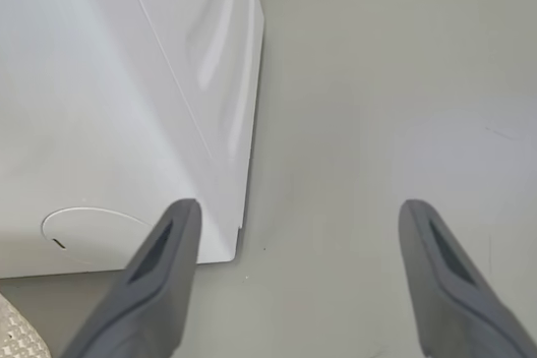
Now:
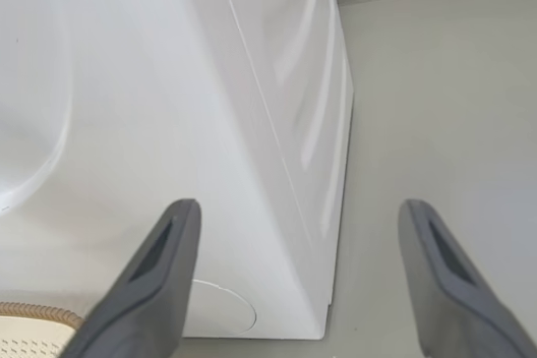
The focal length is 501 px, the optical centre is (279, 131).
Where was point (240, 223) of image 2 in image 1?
[132, 141]
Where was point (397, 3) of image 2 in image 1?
out of view
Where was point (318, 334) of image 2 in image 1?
[228, 256]
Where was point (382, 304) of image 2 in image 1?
[293, 222]
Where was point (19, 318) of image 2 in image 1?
out of view
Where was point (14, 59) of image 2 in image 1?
out of view
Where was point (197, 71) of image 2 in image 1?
out of view
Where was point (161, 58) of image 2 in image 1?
out of view
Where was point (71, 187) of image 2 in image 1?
out of view
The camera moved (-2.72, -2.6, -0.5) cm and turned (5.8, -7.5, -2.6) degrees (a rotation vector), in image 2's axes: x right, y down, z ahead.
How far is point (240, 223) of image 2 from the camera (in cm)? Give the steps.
Same point in image 1: (132, 141)
Lens distortion: small
Without the rotation = (132, 141) rotated by (-5.8, 7.5, 2.6) degrees = (199, 186)
Parallax in x = 199 − 240 = -41 px
Pixels from centre = 199 − 279 = -80 px
Depth = (focal length × move right − pixels from centre × move ahead) ÷ parallax = (501 × (-2.72) − (-80) × (-0.5)) ÷ (-41) = (-1362.72 − 40) ÷ (-41) = -1402.72 ÷ (-41) = 34.2 cm
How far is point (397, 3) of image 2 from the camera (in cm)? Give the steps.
Same point in image 1: out of view, so can't triangulate
Estimated depth ≈ 89.0 cm
